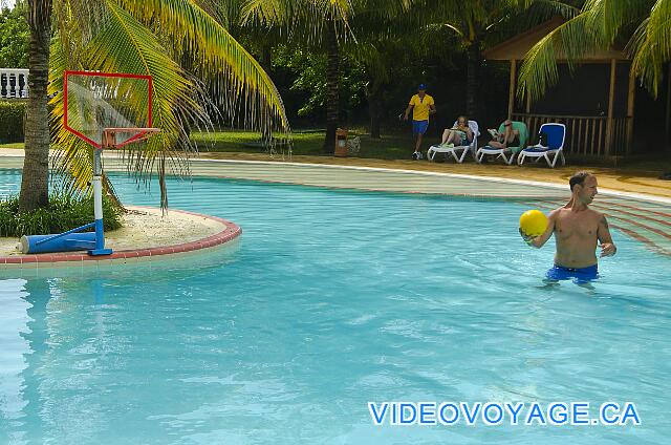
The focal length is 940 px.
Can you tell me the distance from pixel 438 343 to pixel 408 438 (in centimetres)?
212

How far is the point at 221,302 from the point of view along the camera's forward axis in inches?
357

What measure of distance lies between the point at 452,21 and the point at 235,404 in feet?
58.0

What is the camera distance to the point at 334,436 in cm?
579

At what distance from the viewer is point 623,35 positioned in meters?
21.4

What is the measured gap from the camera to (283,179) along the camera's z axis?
60.5ft

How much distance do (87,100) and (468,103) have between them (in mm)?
15594

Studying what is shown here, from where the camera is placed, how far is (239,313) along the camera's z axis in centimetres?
871

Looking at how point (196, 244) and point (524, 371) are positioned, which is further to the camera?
point (196, 244)

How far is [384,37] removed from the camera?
2356 centimetres

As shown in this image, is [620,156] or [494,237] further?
[620,156]

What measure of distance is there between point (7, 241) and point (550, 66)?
516 inches

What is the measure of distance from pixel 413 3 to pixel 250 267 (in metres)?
12.2

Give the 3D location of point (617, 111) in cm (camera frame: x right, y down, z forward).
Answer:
(706, -277, 2352)

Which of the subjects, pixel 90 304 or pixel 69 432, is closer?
pixel 69 432

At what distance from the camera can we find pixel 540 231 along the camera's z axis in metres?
8.94

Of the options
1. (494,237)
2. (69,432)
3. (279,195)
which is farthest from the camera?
(279,195)

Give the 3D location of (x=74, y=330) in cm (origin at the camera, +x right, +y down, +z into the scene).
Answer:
(-223, 92, 802)

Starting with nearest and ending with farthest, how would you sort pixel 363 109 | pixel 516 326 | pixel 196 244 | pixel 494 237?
pixel 516 326 < pixel 196 244 < pixel 494 237 < pixel 363 109

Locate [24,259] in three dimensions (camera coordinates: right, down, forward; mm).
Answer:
(-3217, 385, 9703)

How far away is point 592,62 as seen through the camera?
76.4 feet

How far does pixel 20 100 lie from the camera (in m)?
26.1

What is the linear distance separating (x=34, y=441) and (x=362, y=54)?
20792mm
